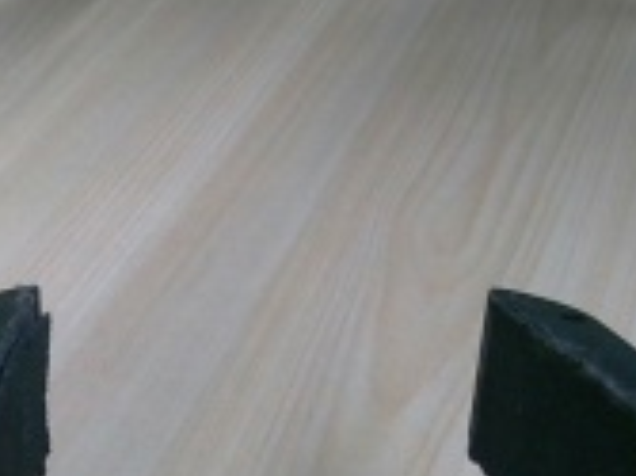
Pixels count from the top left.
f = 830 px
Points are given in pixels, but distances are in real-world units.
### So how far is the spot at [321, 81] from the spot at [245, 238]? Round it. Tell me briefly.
Around 3 in, point to point.

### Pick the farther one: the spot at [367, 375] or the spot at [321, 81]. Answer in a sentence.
My answer is the spot at [321, 81].

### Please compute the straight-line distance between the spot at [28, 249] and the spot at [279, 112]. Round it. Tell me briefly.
Roughly 3 in.

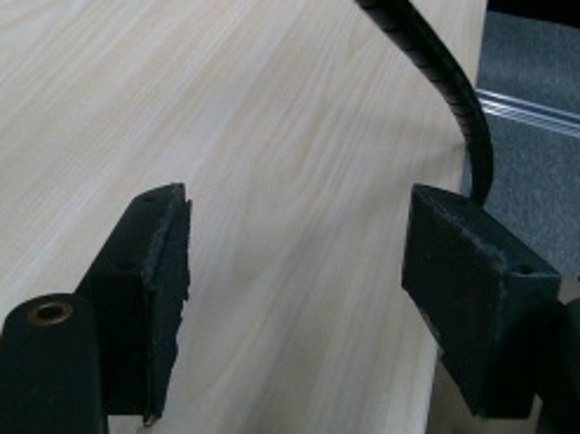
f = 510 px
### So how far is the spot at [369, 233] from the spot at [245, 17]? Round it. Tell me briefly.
Around 6 in, point to point.

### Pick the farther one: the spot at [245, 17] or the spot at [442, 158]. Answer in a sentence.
My answer is the spot at [245, 17].

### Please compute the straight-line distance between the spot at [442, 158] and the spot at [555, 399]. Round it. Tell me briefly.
Roughly 7 in.

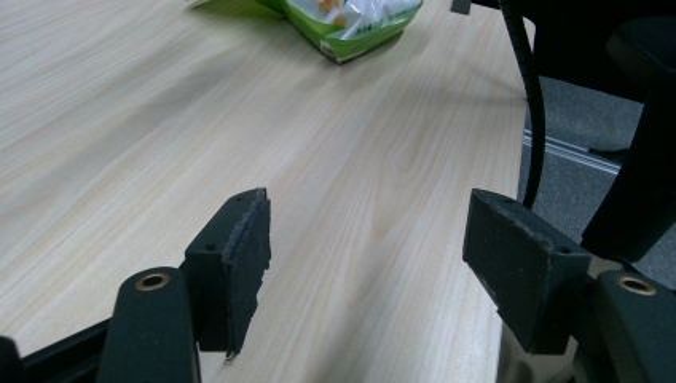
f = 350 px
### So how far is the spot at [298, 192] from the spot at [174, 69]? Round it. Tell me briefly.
Around 6 in, point to point.

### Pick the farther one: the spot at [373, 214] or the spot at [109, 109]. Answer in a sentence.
My answer is the spot at [109, 109].

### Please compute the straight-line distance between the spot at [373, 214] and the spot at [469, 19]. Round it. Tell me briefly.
Roughly 11 in.

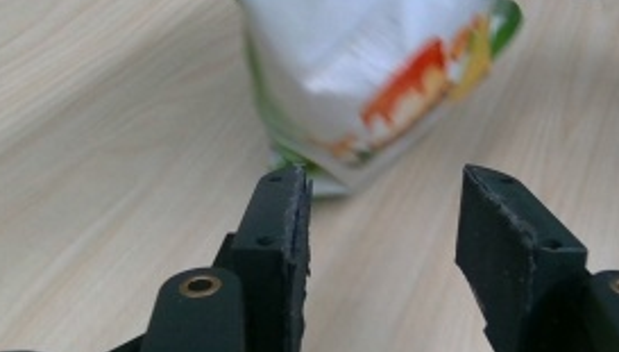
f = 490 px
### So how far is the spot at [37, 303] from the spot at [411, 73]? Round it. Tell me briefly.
Around 6 in, point to point.

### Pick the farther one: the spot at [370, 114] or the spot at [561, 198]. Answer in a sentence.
My answer is the spot at [561, 198].

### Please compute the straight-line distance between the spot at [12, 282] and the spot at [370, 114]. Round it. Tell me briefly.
Roughly 6 in.

